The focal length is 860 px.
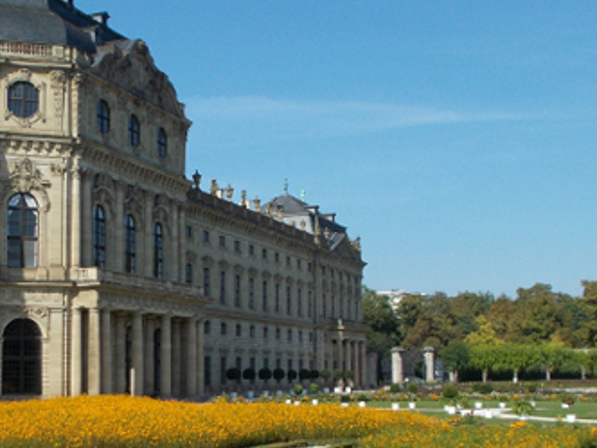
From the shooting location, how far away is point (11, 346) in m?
45.7

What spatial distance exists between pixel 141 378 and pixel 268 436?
2489 cm

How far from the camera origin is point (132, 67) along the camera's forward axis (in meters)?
54.3

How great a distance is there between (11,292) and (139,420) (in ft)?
76.4

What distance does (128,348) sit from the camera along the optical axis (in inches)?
2069

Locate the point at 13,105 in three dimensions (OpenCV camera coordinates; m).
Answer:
(-15.78, -6.65, 46.98)

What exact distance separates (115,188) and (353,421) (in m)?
27.2

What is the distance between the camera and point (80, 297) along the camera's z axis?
154ft

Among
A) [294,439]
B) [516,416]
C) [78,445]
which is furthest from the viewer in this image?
[516,416]

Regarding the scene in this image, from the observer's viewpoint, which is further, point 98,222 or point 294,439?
point 98,222

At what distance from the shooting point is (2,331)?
1764 inches

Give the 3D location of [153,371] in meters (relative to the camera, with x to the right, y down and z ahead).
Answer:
(-9.49, 9.68, 55.64)

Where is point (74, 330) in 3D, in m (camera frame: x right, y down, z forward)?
(-12.38, 5.82, 46.43)

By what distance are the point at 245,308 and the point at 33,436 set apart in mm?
52664

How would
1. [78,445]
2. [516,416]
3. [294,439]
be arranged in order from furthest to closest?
[516,416] → [294,439] → [78,445]

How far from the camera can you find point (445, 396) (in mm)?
56162

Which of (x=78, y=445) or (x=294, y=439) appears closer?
(x=78, y=445)

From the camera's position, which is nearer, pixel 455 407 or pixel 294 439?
pixel 294 439

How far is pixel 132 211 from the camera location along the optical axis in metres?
53.7

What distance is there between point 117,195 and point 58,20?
34.7ft

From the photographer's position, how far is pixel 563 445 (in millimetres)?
23703

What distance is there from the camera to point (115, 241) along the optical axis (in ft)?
169

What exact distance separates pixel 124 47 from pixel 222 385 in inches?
1145
